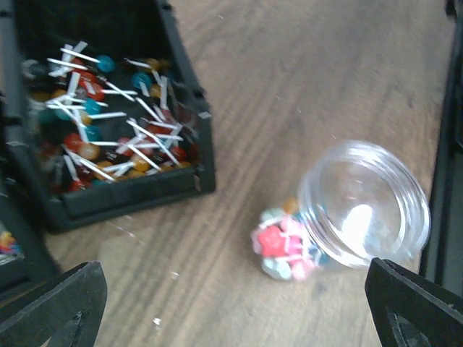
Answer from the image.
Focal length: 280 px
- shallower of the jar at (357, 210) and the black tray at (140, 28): the jar
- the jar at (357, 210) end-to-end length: 11.6 centimeters
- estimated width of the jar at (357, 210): 5.9 centimeters
